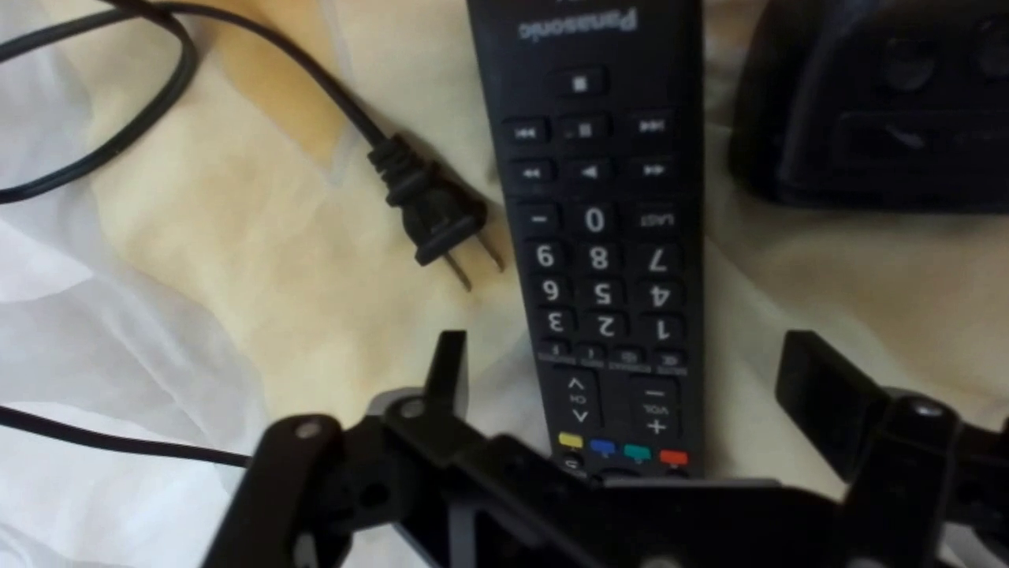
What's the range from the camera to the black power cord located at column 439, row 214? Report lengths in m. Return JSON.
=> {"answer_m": 0.167}
